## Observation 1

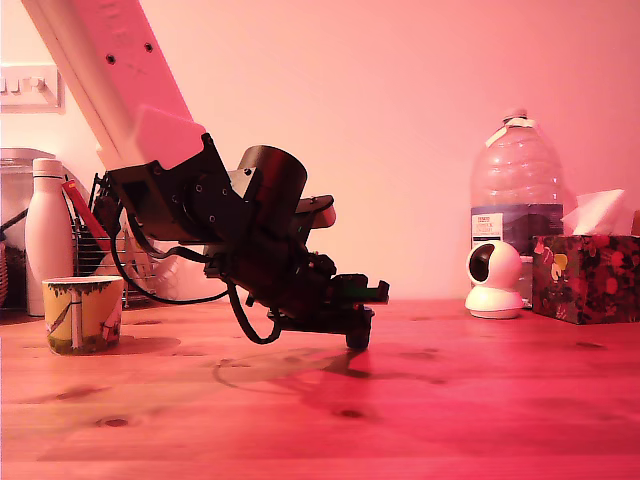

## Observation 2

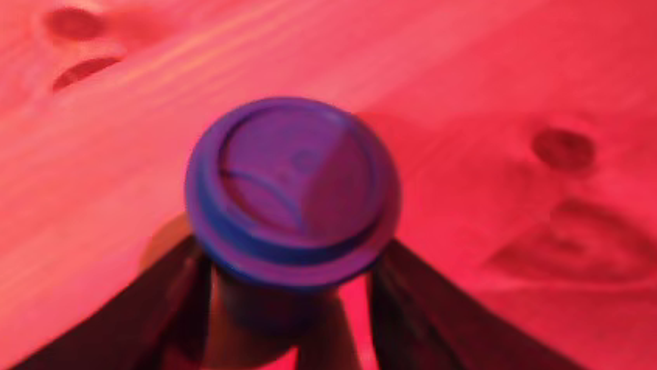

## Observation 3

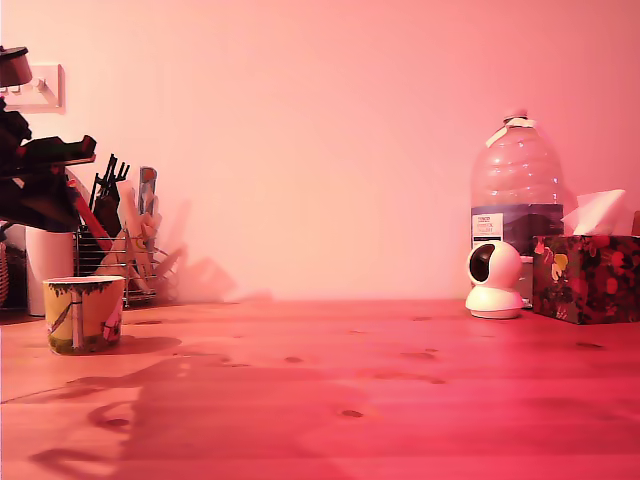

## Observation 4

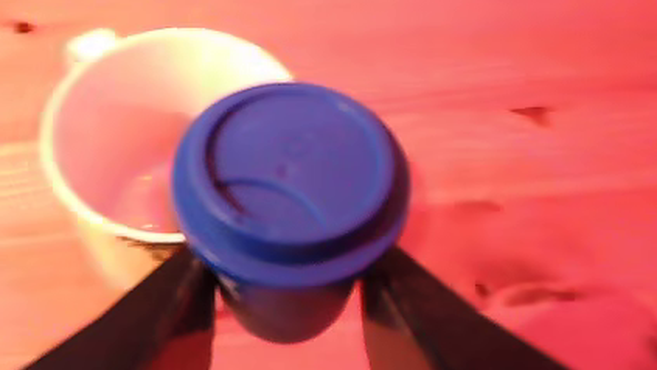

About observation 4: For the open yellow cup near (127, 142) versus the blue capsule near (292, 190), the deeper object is the open yellow cup.
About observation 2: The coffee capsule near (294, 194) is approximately 0.031 metres in width.
